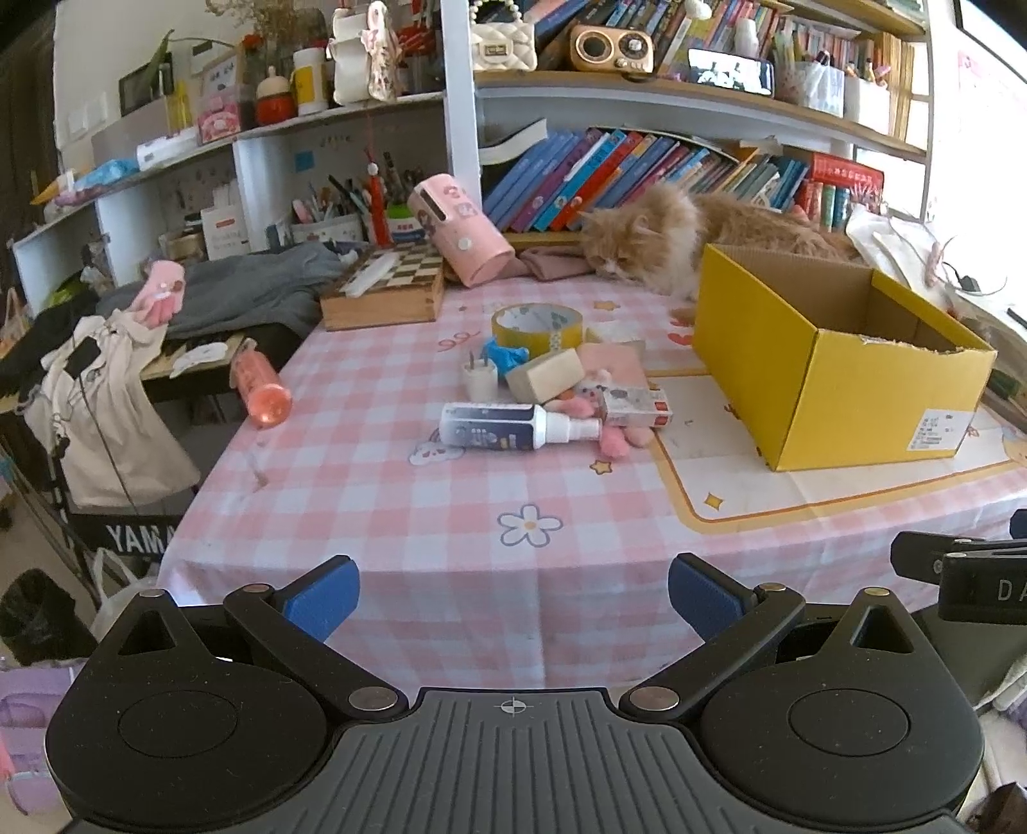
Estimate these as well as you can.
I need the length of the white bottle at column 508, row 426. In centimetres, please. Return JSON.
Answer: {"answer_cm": 11.6}
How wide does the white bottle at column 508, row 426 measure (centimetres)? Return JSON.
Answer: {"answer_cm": 3.3}
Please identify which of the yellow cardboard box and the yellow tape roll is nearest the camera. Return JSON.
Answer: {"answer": "yellow cardboard box"}
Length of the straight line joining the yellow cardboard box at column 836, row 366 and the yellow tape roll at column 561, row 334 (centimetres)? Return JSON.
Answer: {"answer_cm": 24.2}
